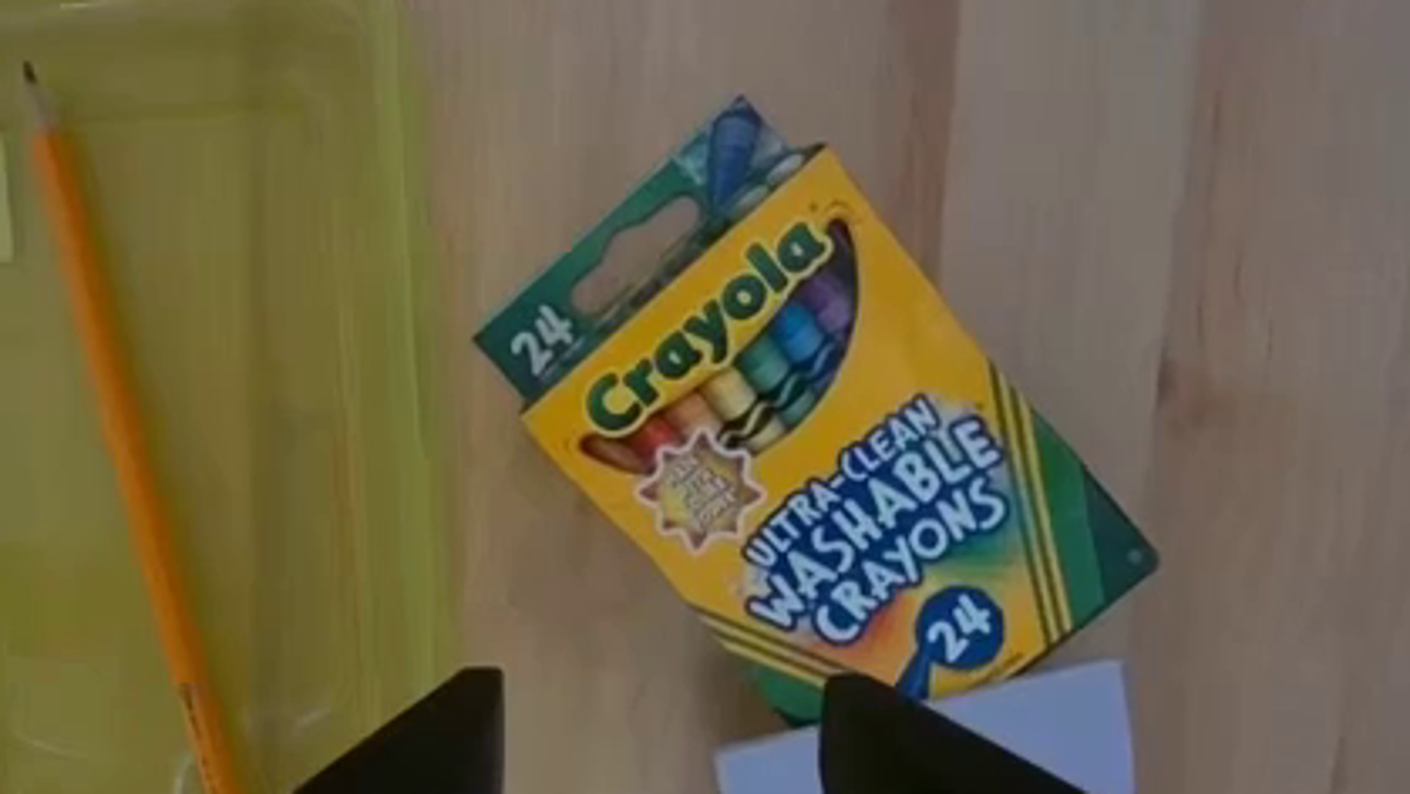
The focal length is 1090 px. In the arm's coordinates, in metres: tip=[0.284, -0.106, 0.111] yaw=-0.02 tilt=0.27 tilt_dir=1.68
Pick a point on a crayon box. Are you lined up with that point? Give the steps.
Crayon box: pixel (816, 435)
Going straight down, the gripper lands at: (652, 591)
Gap right in the image ≈ 0.029 m
Gap up in the image ≈ 0.032 m
Image right, in the arm's axes = (cos(yaw), sin(yaw)) = (cos(-0.02), sin(-0.02)) = (1.000, -0.020)
Image up, in the arm's axes = (-sin(yaw), cos(yaw)) = (0.020, 1.000)
Move = gap right × image right + gap up × image up = 0.029 × (1.000, -0.020) + 0.032 × (0.020, 1.000) = (0.030, 0.031) m
Target = tip + move = (0.284, -0.106) + (0.030, 0.031) = (0.314, -0.075) m
Distance to move = √(0.030² + 0.031²) = 0.043 m
Lined up (within 0.02 m)? 0.043 ≥ 0.02, so no
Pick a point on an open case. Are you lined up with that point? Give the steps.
Open case: pixel (1, 435)
Going straight down, the gripper lands at: (652, 591)
Gap right in the image ≈ -0.135 m
Gap up in the image ≈ 0.033 m
Image right, in the arm's axes = (cos(yaw), sin(yaw)) = (cos(-0.02), sin(-0.02)) = (1.000, -0.020)
Image up, in the arm's axes = (-sin(yaw), cos(yaw)) = (0.020, 1.000)
Move = gap right × image right + gap up × image up = -0.135 × (1.000, -0.020) + 0.033 × (0.020, 1.000) = (-0.134, 0.036) m
Target = tip + move = (0.284, -0.106) + (-0.134, 0.036) = (0.150, -0.070) m
Distance to move = √((-0.134)² + 0.036²) = 0.139 m
Lined up (within 0.02 m)? 0.139 ≥ 0.02, so no
